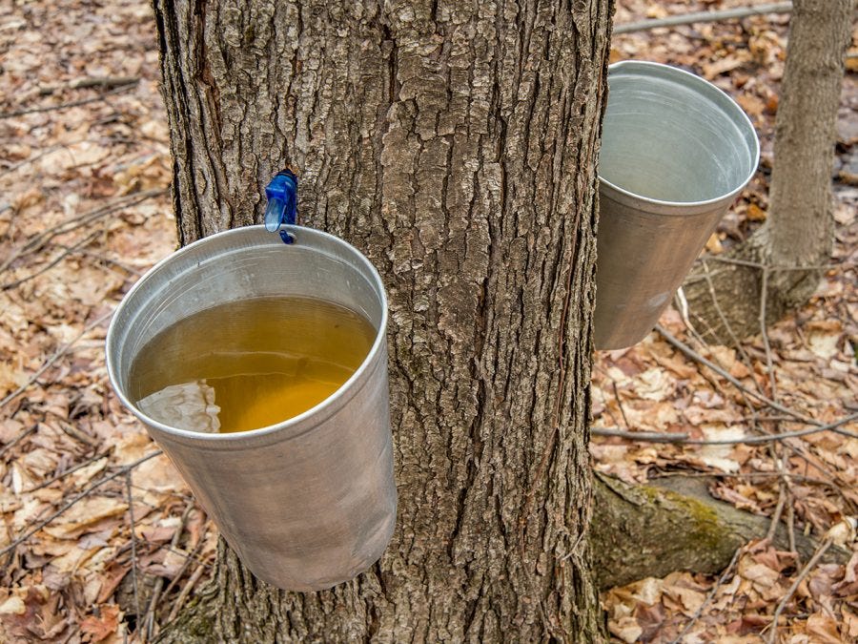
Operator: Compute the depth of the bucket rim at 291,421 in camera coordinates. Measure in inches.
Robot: 33.3 in
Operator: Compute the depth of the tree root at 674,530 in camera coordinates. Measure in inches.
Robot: 64.1 in
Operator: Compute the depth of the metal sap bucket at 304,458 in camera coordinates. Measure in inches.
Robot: 35.0 in
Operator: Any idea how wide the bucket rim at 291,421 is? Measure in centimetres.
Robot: 22.0 cm
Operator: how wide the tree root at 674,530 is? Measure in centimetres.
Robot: 14.1 cm
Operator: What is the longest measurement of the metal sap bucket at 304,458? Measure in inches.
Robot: 12.5 in
